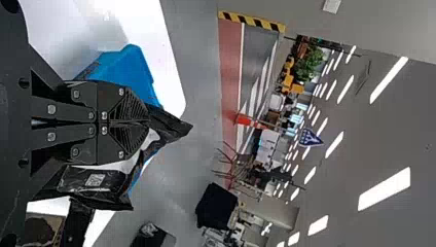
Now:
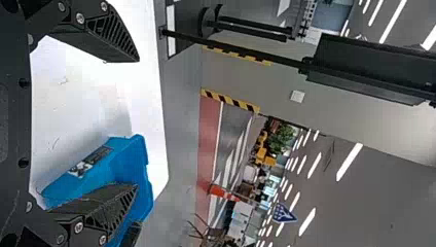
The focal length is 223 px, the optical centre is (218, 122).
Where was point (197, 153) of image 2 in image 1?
[220, 84]
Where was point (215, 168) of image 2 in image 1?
[240, 98]
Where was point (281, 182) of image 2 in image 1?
[308, 109]
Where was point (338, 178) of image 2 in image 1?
[372, 101]
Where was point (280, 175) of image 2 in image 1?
[307, 103]
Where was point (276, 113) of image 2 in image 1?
[305, 30]
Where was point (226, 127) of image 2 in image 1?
[249, 54]
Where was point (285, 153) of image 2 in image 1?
[313, 80]
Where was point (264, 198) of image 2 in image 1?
[291, 125]
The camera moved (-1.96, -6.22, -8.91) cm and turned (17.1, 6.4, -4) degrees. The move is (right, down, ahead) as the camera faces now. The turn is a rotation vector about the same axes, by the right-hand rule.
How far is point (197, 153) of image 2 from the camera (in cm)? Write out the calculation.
Same point in image 1: (220, 84)
Lens distortion: small
Corrected for the turn = (220, 84) rotated by (-17.1, -6.4, 4) degrees = (195, 150)
Shift in y = 150 - 153 = -3 px, too small to triangulate
Depth ≈ 371.5 cm
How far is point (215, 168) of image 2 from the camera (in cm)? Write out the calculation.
Same point in image 1: (240, 98)
Lens distortion: small
Corrected for the turn = (240, 98) rotated by (-17.1, -6.4, 4) degrees = (214, 166)
Shift in y = 166 - 168 = -2 px, too small to triangulate
Depth ≈ 508.1 cm
